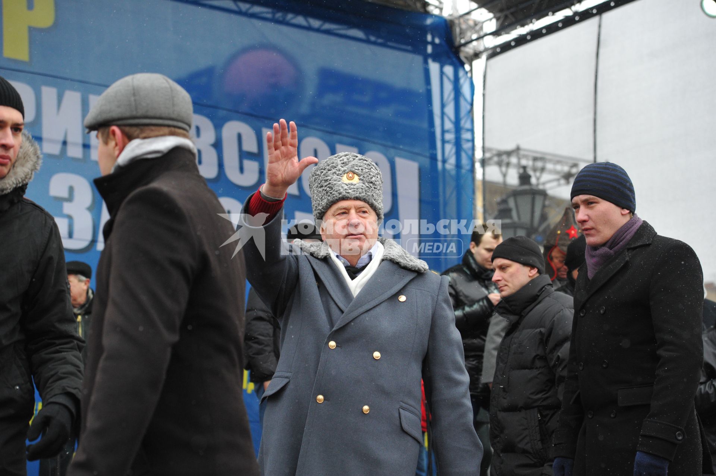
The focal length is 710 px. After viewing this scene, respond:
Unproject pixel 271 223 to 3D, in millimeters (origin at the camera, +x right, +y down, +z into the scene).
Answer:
(-303, -50, 2496)

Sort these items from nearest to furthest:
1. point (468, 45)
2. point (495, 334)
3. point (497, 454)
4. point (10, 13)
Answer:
point (497, 454) → point (495, 334) → point (10, 13) → point (468, 45)

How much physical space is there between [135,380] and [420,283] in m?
1.50

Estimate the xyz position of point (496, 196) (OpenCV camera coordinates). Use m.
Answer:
(1.82, -0.55, 9.30)

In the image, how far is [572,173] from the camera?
9047 mm

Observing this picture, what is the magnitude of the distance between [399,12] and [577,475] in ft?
20.6

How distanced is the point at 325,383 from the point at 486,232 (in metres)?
3.22

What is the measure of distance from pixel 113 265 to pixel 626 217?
231 cm

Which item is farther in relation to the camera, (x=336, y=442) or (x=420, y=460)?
(x=420, y=460)

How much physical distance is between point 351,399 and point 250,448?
829 mm

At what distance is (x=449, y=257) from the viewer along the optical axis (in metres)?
8.01

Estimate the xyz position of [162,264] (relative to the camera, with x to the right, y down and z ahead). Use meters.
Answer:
(-0.43, 0.06, 1.54)

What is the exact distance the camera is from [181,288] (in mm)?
1571

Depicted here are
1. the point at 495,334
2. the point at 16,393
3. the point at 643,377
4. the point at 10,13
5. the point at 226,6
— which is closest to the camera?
the point at 16,393

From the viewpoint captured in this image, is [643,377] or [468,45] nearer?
[643,377]

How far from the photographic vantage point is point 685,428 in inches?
107

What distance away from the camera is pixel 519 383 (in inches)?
152

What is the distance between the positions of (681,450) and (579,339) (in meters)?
0.59

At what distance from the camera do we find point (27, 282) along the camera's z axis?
7.77 feet

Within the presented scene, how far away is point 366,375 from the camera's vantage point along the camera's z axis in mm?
2529

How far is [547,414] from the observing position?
12.3 feet

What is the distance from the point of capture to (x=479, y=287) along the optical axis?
5.37m
